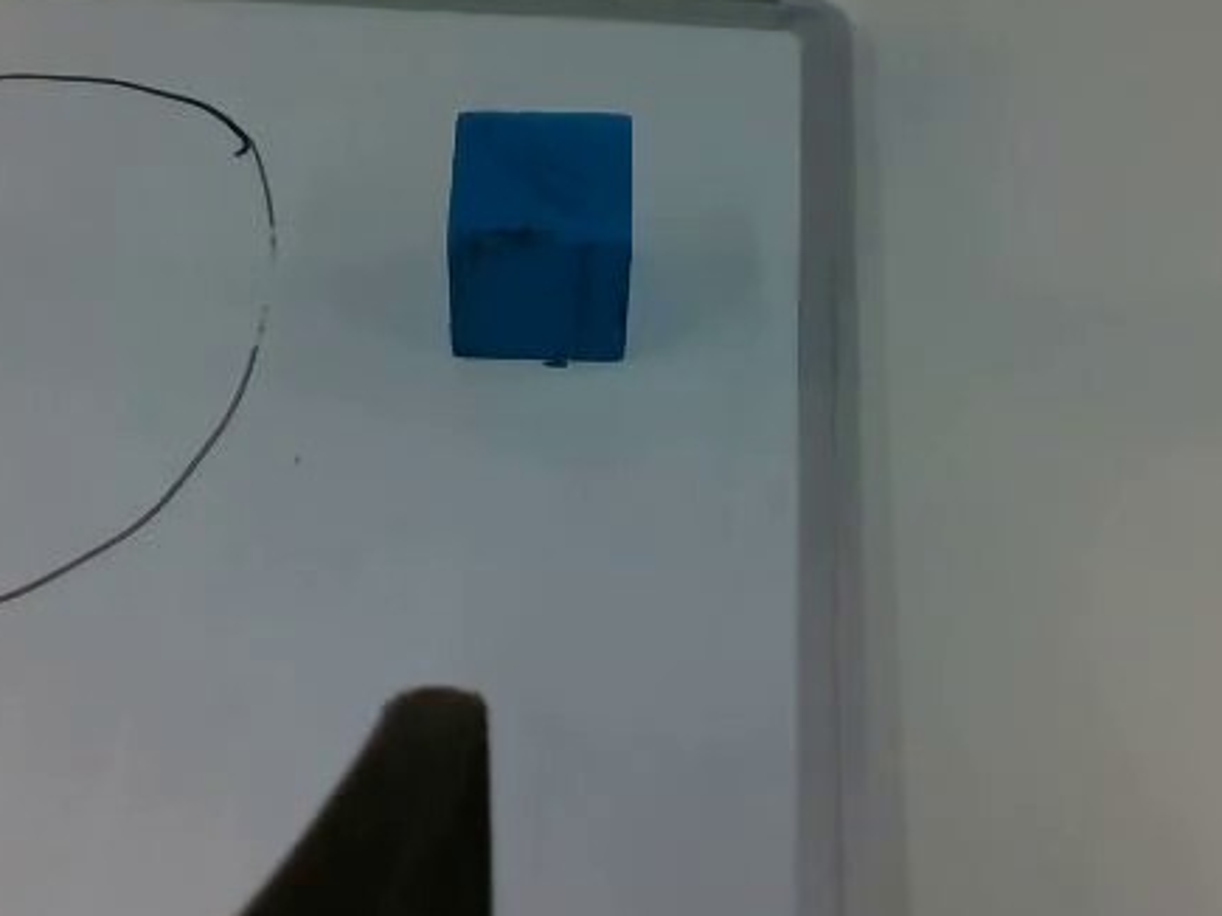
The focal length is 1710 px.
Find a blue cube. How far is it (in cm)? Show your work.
Location: (543, 181)
Opposite edges: (539, 113), (539, 358)
Size in pixels = 358 − 113 = 245 px
Real size ≈ 6.8 cm
Depth = focal length × real size ÷ size in pixels = 1710 × 6.8 ÷ 245 = 47.5 cm
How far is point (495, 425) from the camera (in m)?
0.468
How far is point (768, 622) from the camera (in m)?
0.427
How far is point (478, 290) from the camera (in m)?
0.462
